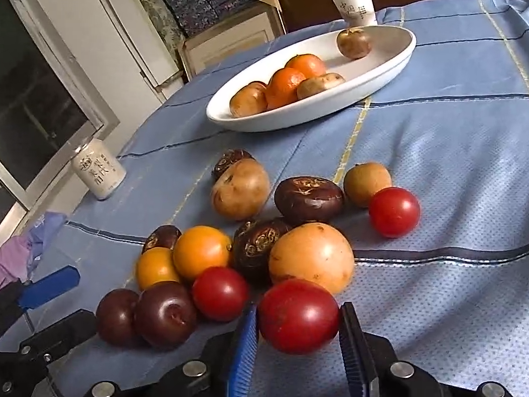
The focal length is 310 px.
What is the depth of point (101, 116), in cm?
124.2
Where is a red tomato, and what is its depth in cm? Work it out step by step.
Location: (297, 321)
Edges: (258, 318), (338, 314)
Apparent size = √((338 - 258)² + (318 - 314)²) = 80 px
Real size ≈ 3.1 cm
Distance from the camera = focal length · real size / apparent size = 310 · 3.1 / 80 = 12.0 cm
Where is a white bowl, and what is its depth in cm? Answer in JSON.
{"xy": [392, 40], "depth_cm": 31.3}
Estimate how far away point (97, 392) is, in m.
0.062
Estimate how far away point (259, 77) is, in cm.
40.2
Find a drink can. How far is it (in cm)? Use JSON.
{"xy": [99, 167], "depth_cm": 38.3}
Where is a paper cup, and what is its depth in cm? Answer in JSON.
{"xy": [354, 6], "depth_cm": 41.6}
